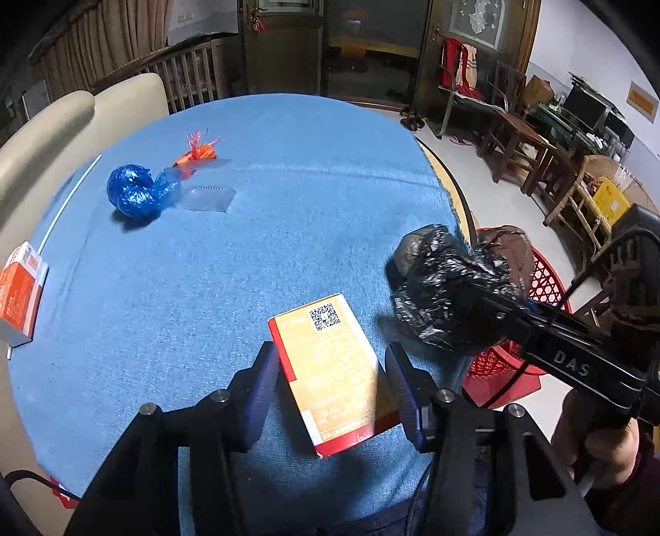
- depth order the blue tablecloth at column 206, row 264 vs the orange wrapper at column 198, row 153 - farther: orange wrapper
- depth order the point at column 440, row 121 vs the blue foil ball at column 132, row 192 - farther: point at column 440, row 121
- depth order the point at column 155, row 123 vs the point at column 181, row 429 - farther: point at column 155, row 123
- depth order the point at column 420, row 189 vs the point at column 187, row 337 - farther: point at column 420, row 189
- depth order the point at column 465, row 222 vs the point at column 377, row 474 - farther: point at column 465, row 222
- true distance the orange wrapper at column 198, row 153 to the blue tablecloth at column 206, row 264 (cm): 20.4
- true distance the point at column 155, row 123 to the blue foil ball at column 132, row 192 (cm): 50.9
